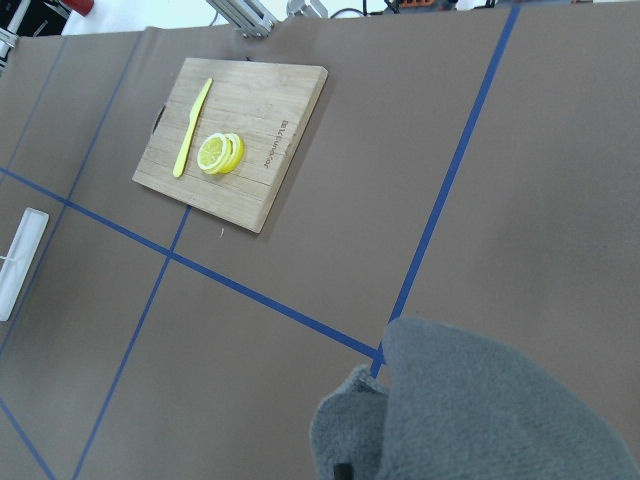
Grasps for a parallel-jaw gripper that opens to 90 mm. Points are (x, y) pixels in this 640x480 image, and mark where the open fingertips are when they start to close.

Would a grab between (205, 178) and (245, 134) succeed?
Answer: Yes

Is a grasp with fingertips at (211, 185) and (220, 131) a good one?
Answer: Yes

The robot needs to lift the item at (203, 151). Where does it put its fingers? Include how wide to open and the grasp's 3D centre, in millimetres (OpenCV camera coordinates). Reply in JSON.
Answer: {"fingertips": [[208, 181], [238, 128]], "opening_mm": 90, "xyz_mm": [-143, -122, 677]}

